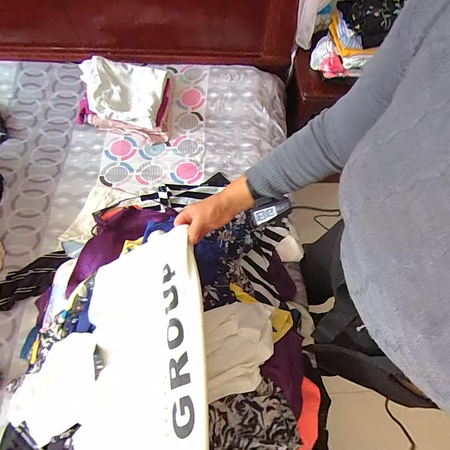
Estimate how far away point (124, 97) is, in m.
0.89
